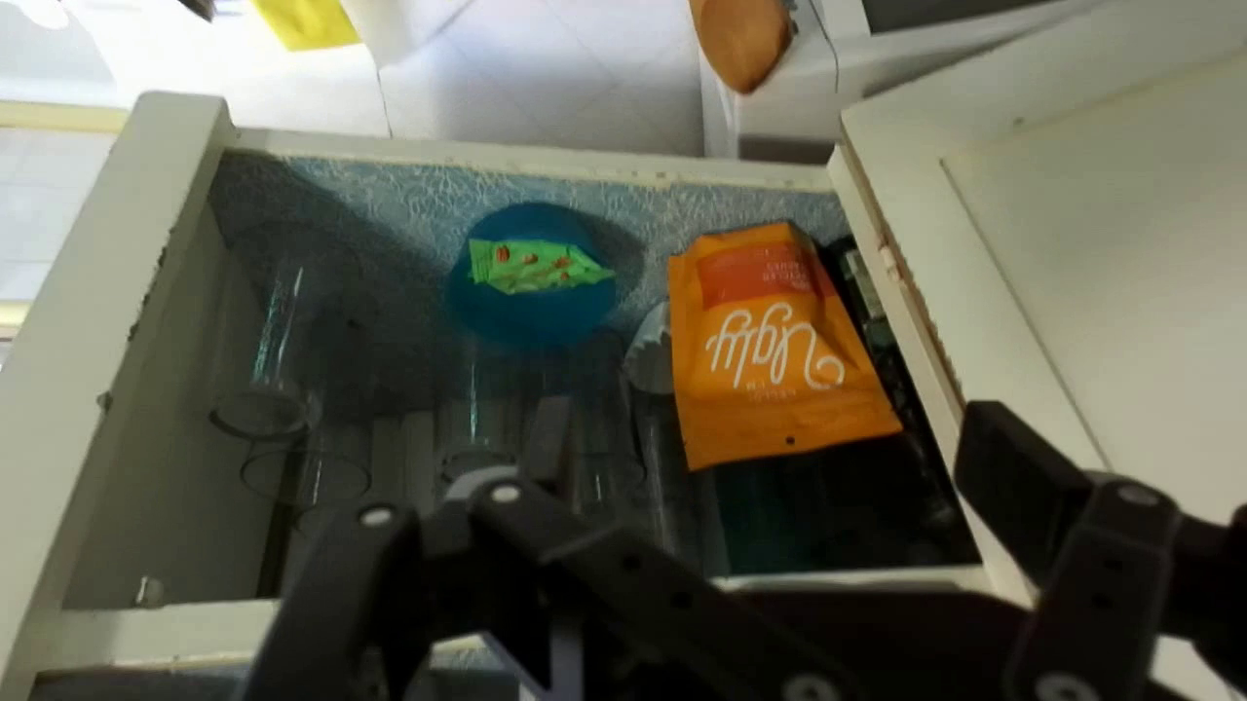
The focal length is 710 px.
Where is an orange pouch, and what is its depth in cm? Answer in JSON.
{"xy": [781, 395], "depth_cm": 47.4}
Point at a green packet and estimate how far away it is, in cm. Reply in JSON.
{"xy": [517, 266], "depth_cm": 47.2}
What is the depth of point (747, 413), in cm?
46.9
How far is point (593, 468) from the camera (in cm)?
59.9
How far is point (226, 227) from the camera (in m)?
0.486
